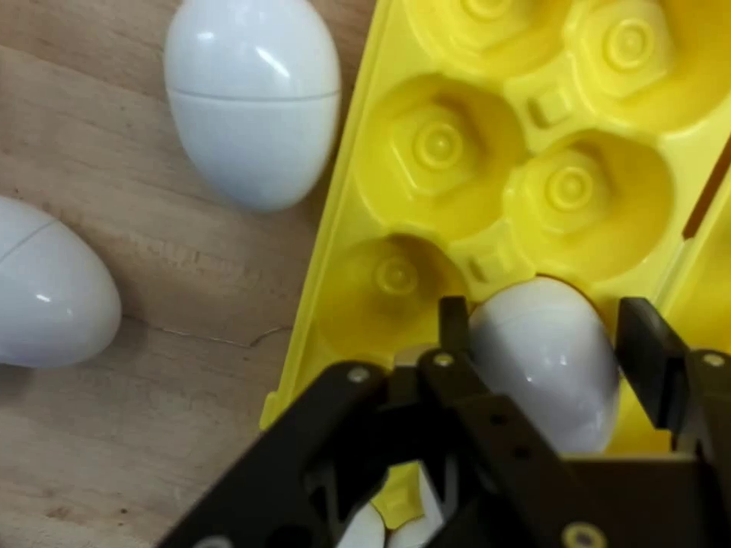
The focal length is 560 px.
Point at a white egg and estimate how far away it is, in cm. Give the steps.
Pixel: (37, 303)
Endpoints: (38, 209), (38, 367)
Apparent size = 367 - 209 = 158 px
True size: about 4.7 cm
Depth = focal length * true size / apparent size = 560 * 4.7 / 158 = 16.7 cm
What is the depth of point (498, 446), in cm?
9.0
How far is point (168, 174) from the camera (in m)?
0.184
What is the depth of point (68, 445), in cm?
22.2
